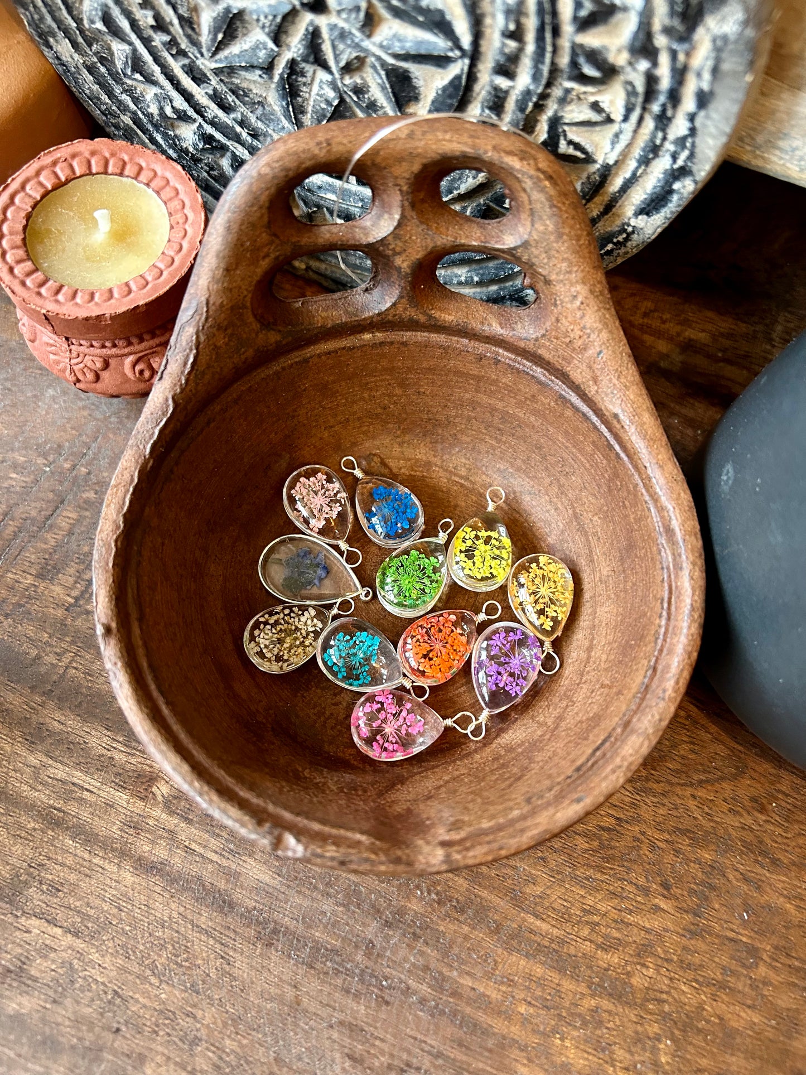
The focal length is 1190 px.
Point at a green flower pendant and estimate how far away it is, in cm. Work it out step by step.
Pixel: (415, 575)
Endpoints: (390, 612), (452, 520)
Apparent span = sqrt((452 - 390)**2 + (612 - 520)**2) = 111 px
True span ~ 2.4 cm
Depth = focal length * true span / apparent span = 1190 * 2.4 / 111 = 25.7 cm
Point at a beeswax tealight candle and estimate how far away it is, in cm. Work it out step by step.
Pixel: (97, 231)
Endpoints: (27, 245), (167, 217)
Apparent span = sqrt((167 - 27)**2 + (245 - 217)**2) = 143 px
True span ~ 3.1 cm
Depth = focal length * true span / apparent span = 1190 * 3.1 / 143 = 25.8 cm
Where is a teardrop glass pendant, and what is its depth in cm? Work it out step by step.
Pixel: (307, 572)
Endpoints: (260, 557), (371, 592)
Apparent span = sqrt((371 - 260)**2 + (592 - 557)**2) = 116 px
True span ~ 2.6 cm
Depth = focal length * true span / apparent span = 1190 * 2.6 / 116 = 26.7 cm
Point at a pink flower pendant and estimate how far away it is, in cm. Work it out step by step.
Pixel: (394, 724)
Endpoints: (351, 722), (444, 728)
Apparent span = sqrt((444 - 351)**2 + (728 - 722)**2) = 93 px
True span ~ 2.0 cm
Depth = focal length * true span / apparent span = 1190 * 2.0 / 93 = 25.6 cm
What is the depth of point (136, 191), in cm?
26.3
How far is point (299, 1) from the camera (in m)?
0.23
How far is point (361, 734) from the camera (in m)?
0.25
